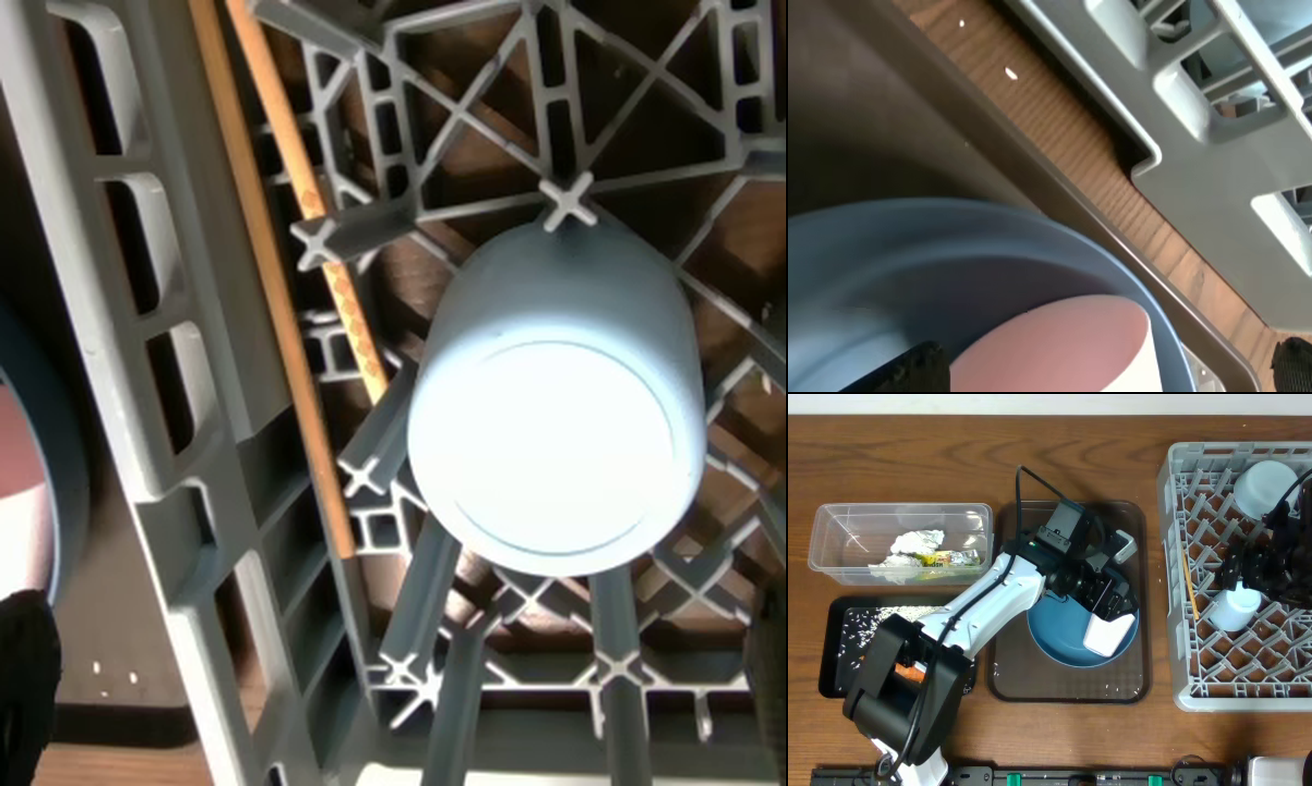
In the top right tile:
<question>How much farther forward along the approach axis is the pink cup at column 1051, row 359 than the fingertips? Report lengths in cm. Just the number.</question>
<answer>3.0</answer>
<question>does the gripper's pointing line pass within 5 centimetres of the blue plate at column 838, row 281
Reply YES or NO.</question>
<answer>NO</answer>
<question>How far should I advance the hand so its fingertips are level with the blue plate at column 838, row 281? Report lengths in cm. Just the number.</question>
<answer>3.4</answer>
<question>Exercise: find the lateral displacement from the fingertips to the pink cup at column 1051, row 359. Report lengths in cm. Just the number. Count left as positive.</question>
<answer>1.9</answer>
